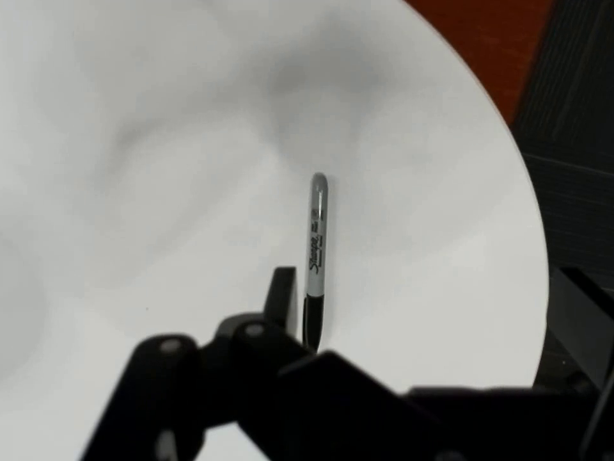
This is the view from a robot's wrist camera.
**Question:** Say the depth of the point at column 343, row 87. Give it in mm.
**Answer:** 298 millimeters

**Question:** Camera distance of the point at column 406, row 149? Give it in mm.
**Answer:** 313 millimeters

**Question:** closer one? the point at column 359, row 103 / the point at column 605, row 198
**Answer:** the point at column 359, row 103

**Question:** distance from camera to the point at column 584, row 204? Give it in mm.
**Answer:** 1105 millimeters

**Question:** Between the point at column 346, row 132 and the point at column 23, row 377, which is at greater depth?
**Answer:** the point at column 23, row 377

